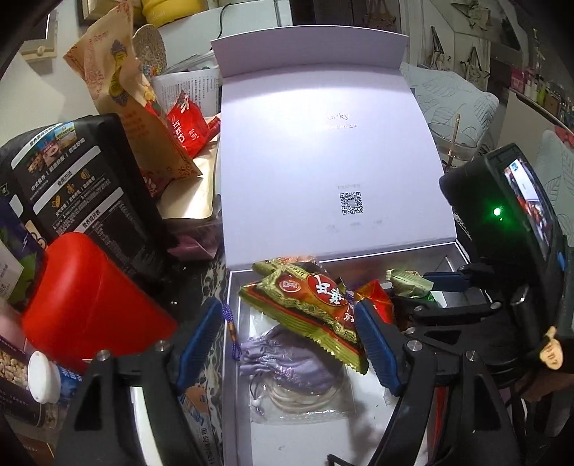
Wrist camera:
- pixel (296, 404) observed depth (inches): 5.7
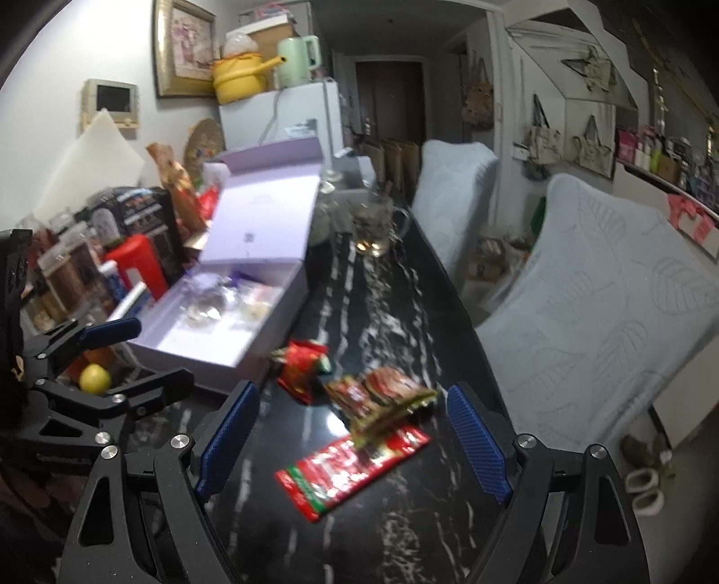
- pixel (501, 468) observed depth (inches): 2.4
